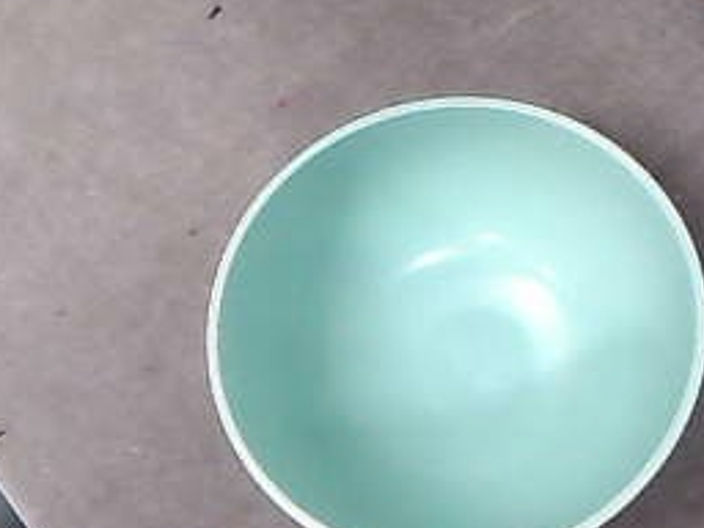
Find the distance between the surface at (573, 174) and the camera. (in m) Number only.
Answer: 0.329
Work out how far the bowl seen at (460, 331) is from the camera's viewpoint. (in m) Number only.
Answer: 0.360
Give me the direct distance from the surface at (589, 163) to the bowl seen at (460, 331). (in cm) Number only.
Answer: 6.3
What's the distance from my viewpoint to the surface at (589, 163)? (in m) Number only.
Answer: 0.324
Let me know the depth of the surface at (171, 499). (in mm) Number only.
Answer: 363
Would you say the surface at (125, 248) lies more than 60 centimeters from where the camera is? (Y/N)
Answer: N
